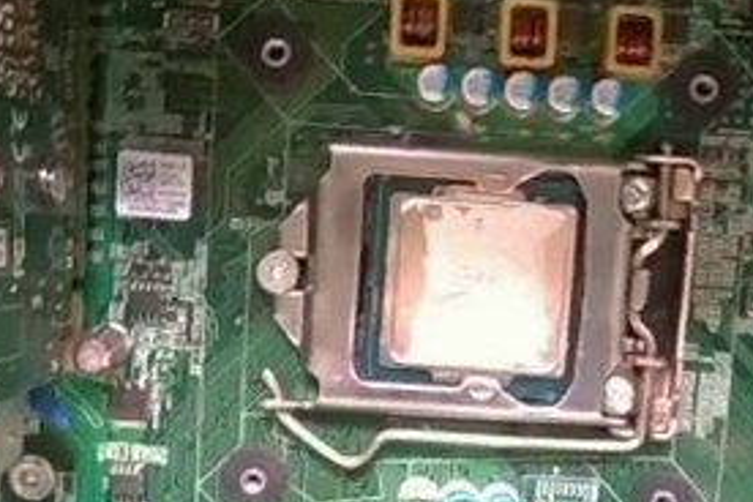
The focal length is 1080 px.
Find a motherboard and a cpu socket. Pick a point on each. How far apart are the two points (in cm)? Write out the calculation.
Motherboard: at (383, 140), depth ≈ 18.7 cm
Cpu socket: at (446, 285), depth ≈ 18.8 cm
Difference in the image plane ≈ 2.7 cm
Depth difference = 18.8 − 18.7 = 0.1 cm
Total distance = √(difference in the image plane² + depth difference²) = √(2.7² + 0.1²) = 2.7 cm
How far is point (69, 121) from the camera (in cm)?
17.3
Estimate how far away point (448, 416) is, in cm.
19.2
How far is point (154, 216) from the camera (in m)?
0.189
